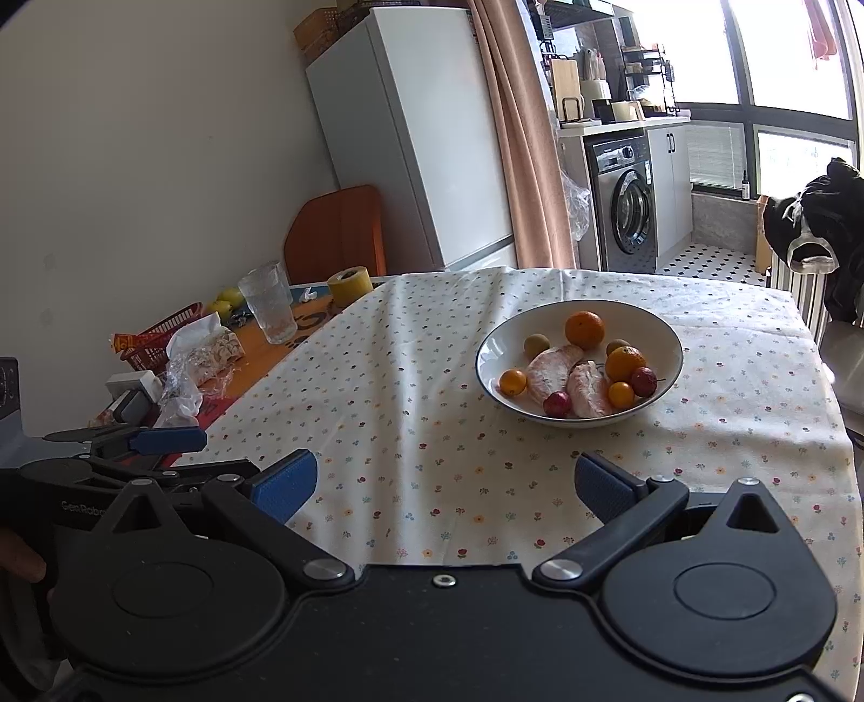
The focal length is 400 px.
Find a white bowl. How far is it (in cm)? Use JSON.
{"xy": [499, 352], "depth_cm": 43.0}
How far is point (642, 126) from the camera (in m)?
1.609
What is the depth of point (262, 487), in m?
0.091
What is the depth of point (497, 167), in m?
1.242
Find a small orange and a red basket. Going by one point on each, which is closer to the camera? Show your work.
Small orange: at (583, 328), depth ≈ 41.0 cm
Red basket: at (148, 357), depth ≈ 67.8 cm
Depths: 41.0 < 67.8
Closer: small orange
